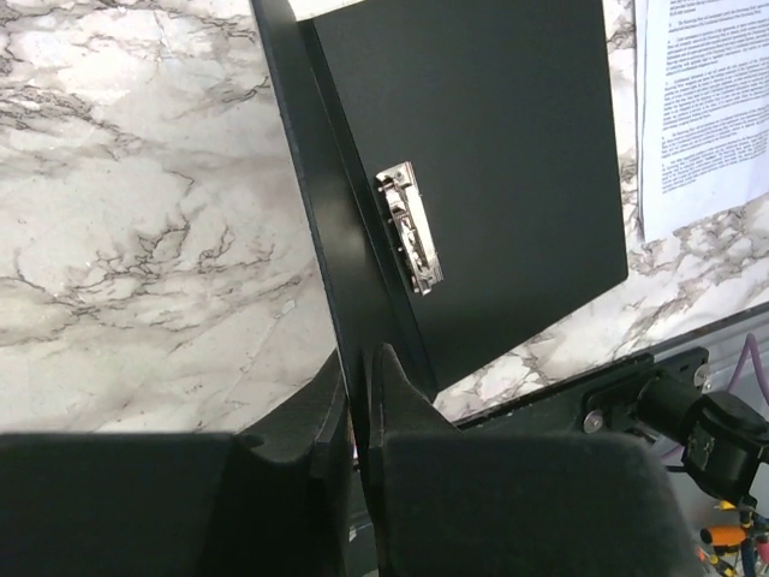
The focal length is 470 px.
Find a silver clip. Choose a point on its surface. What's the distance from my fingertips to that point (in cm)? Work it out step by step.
Where the fingertips would meet: at (367, 354), depth ≈ 14.9 cm
Silver clip: at (397, 180), depth ≈ 33.5 cm
Ahead = object depth − fingertip depth = 33.5 − 14.9 = 18.6 cm
Right of the fingertips ≈ 1.3 cm
Down from the fingertips ≈ -9.9 cm
Straight-line distance = √(ahead² + right² + down²) = √(18.6² + 1.3² + (-9.9)²) = 21.1 cm
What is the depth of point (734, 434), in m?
0.43
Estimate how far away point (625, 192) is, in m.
0.44
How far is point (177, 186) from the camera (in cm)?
28.5
